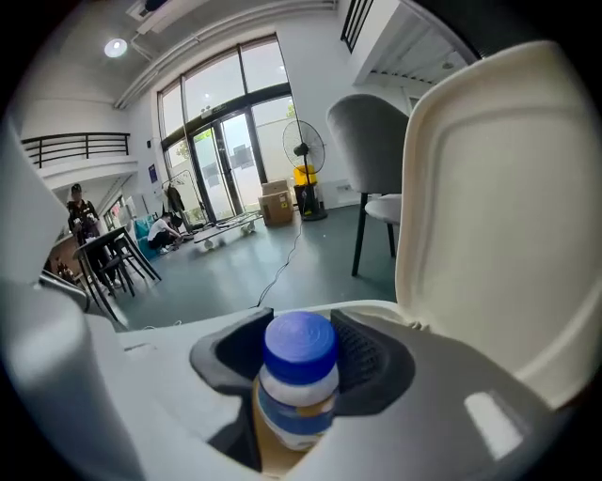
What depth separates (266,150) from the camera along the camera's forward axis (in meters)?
2.662

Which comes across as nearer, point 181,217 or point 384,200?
point 384,200

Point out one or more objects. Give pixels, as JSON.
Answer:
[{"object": "lid", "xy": [499, 217]}, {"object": "bottle", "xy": [299, 376]}]

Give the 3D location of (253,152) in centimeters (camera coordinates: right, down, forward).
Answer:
(-103.5, -186.1, 264.7)

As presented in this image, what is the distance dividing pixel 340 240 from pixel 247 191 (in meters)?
2.573

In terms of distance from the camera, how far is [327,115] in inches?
13.29

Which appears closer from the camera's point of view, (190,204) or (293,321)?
(293,321)

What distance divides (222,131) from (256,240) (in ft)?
9.151

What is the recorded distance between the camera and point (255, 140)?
255.4 cm

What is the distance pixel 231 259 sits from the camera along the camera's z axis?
139.1 centimetres

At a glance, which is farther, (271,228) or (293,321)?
(271,228)

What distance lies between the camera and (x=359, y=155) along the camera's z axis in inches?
13.45

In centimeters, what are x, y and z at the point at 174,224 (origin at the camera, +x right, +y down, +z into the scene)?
(-318.1, -38.1, 282.4)

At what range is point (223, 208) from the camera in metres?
3.133

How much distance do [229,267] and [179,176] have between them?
3.254 metres

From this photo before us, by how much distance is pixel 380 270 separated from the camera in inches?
32.12

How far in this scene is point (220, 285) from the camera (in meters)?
0.998

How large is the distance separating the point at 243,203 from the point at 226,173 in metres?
0.790
